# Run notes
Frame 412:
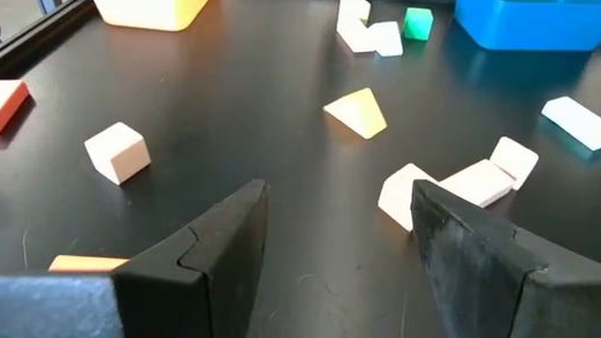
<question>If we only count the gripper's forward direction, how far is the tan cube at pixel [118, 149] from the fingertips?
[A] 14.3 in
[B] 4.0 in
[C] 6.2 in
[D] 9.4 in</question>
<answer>C</answer>
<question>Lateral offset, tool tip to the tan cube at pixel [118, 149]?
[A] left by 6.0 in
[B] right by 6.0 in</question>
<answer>A</answer>
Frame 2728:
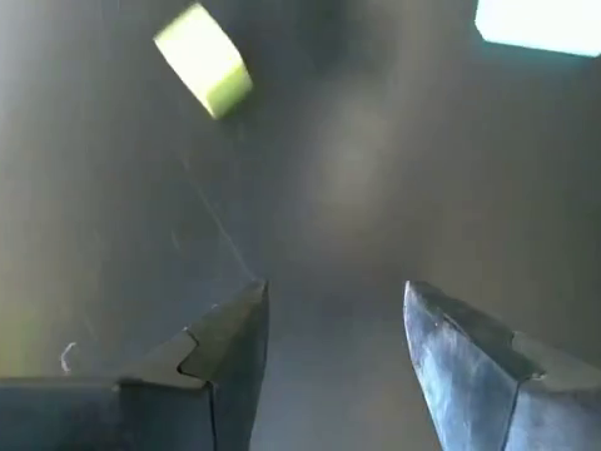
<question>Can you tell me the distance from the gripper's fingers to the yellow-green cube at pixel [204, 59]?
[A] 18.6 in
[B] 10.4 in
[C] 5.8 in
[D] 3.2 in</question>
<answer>C</answer>
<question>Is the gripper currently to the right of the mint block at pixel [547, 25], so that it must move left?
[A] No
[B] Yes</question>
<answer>A</answer>
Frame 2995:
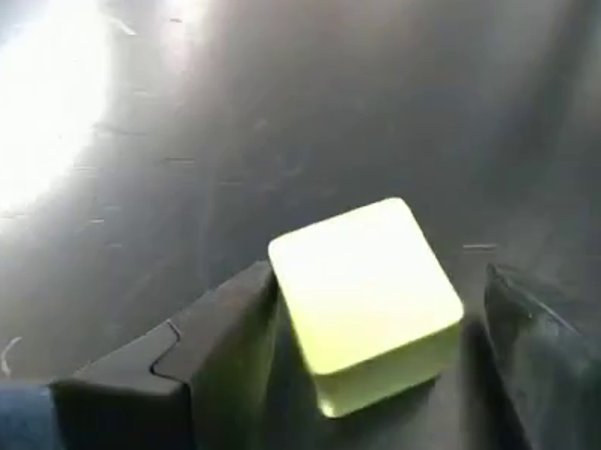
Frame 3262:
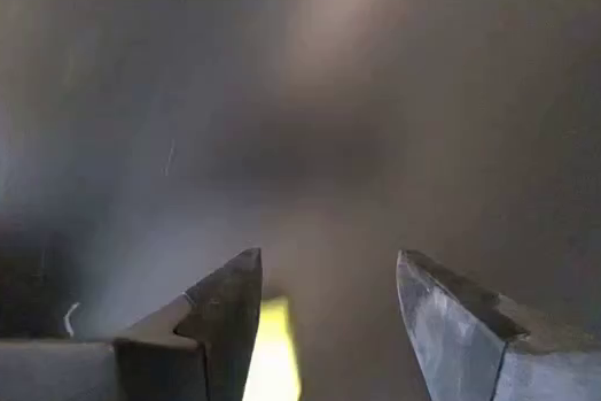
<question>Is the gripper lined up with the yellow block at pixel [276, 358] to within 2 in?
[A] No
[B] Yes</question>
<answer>A</answer>
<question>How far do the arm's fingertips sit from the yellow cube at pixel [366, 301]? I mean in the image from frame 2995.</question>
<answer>0.6 in</answer>
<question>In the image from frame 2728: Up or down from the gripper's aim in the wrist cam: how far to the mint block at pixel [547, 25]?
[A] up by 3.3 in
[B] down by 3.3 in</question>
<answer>A</answer>
